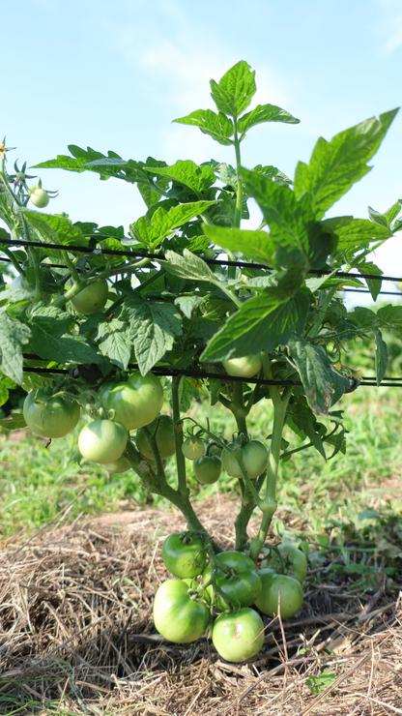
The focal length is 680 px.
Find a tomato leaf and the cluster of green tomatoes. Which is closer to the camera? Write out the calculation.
Tomato leaf: pixel (259, 325), depth: about 56.5 cm
Cluster of green tomatoes: pixel (225, 594), depth: about 76.6 cm
Compare the depths: 56.5 < 76.6
Answer: tomato leaf
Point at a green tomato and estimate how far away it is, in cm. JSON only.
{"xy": [179, 612], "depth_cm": 75.2}
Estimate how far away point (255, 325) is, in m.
0.563
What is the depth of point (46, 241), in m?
0.651
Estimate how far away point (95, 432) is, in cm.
65.1
